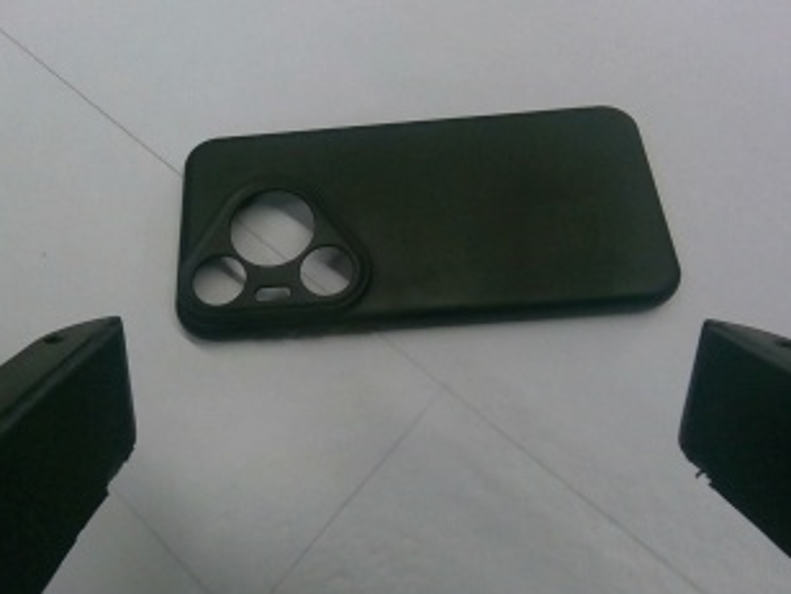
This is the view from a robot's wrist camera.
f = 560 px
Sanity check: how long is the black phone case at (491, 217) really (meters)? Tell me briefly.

The estimated length of the black phone case at (491, 217) is 0.164m.

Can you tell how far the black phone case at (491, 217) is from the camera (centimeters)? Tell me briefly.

In this image, the depth of the black phone case at (491, 217) is roughly 19.0cm.

